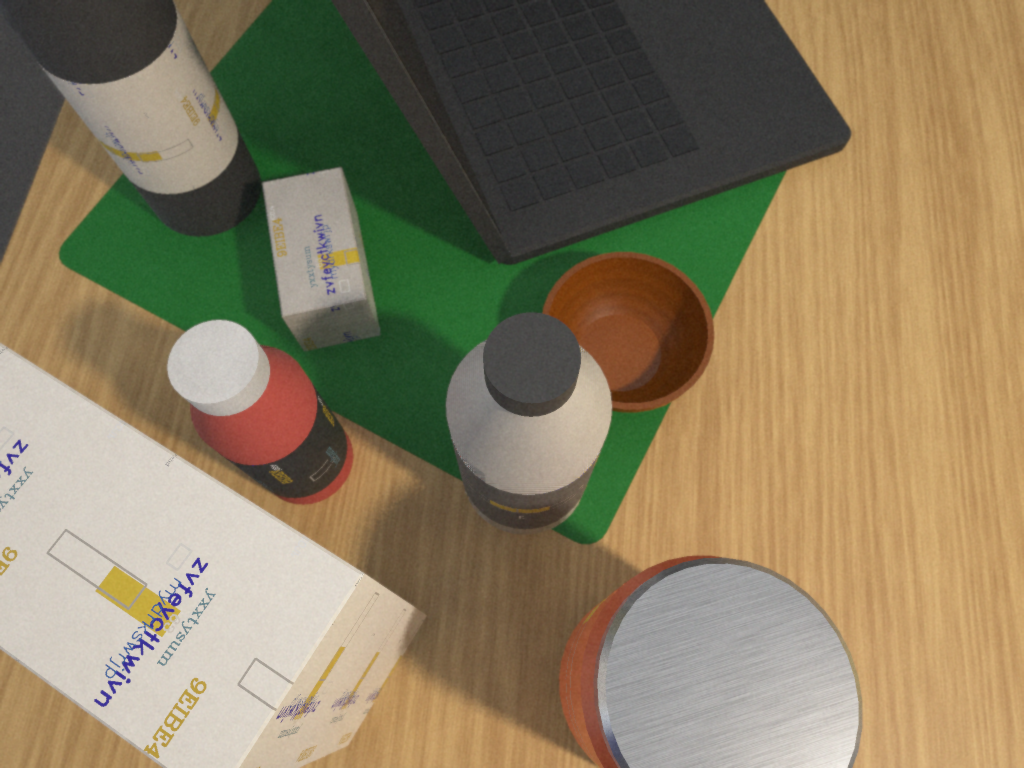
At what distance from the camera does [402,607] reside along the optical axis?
0.277m

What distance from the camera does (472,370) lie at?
26.3 centimetres

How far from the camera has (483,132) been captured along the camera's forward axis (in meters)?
0.424

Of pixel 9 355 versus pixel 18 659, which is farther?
pixel 9 355

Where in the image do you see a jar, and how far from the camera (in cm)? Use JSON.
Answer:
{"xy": [711, 673], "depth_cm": 21.1}

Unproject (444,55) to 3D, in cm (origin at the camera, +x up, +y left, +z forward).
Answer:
(19.0, 3.9, 44.4)

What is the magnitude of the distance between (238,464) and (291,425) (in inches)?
1.26

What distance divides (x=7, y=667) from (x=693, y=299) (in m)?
0.353

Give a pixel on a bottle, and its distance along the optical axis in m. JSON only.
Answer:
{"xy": [527, 423], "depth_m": 0.246}

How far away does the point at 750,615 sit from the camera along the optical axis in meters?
0.217

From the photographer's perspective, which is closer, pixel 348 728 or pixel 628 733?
pixel 628 733

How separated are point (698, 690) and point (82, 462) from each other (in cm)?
17.9

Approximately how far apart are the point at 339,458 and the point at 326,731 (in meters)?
0.120

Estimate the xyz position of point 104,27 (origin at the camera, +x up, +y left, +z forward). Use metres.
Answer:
(0.134, 0.153, 0.287)

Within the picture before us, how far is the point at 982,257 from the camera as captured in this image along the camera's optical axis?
412 millimetres

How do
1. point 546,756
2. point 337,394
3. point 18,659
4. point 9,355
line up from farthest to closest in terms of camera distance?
point 337,394
point 546,756
point 9,355
point 18,659

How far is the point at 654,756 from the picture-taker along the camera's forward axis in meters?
0.204

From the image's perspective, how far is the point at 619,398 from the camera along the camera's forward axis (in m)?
0.374

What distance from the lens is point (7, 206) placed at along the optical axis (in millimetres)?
1346
